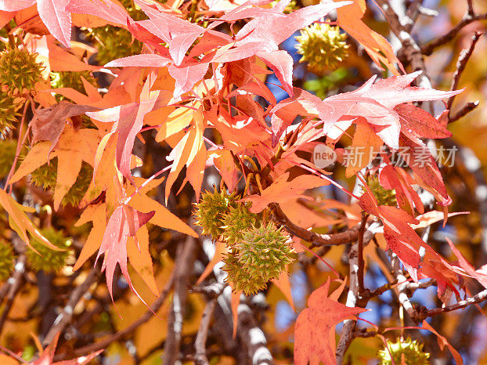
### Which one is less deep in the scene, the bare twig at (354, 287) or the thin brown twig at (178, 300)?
the bare twig

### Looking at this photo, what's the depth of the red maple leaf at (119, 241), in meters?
The depth is 0.402m.

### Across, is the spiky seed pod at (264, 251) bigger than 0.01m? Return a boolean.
true

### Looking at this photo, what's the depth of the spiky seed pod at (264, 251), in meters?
Roughly 0.417m.

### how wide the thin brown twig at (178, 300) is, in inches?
I'd estimate 0.3in.

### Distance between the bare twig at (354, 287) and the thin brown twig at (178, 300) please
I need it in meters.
I'd say 0.131m.

